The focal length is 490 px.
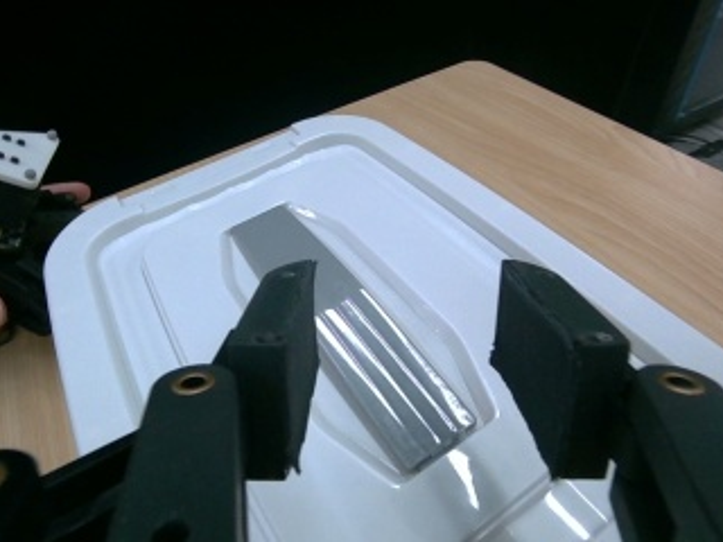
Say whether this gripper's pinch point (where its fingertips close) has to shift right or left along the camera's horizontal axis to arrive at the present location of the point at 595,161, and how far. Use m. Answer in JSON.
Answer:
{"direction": "right", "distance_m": 0.195}

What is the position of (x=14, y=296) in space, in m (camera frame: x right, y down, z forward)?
(-0.207, 0.015, 0.293)

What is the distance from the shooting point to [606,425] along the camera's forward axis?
7.4 centimetres

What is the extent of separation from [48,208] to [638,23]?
1.376m

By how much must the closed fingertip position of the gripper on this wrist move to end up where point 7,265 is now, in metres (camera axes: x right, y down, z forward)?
(-0.220, -0.010, 0.180)

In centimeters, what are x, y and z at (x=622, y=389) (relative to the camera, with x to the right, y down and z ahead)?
(3.9, 1.8, 7.2)

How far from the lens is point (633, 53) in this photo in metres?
1.246

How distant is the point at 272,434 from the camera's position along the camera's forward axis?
74 millimetres

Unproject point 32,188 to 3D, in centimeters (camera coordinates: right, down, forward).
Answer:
(-19.7, -5.0, 29.5)

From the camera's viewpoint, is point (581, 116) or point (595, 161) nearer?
point (595, 161)

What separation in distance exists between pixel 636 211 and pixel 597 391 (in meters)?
0.361

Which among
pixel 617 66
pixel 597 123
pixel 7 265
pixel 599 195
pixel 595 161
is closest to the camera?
pixel 7 265

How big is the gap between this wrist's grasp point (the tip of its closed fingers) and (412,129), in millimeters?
411

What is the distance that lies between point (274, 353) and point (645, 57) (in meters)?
1.502

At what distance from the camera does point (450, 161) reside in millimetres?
450

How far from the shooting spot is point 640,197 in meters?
0.389

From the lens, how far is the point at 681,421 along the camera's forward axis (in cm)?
5.8

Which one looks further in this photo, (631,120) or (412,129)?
(631,120)

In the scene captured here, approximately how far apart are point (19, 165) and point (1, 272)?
63 millimetres

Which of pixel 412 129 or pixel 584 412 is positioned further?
pixel 412 129

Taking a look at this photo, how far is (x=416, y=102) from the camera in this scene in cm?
53.2

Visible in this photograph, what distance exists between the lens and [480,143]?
0.467 meters

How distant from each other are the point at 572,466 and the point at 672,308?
0.289m

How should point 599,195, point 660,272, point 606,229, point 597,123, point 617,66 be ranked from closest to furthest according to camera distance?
point 660,272, point 606,229, point 599,195, point 597,123, point 617,66

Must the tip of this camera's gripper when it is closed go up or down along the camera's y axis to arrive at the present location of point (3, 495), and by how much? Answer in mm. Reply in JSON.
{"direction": "down", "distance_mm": 17}

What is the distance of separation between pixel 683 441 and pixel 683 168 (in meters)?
0.438

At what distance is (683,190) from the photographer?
1.277 ft
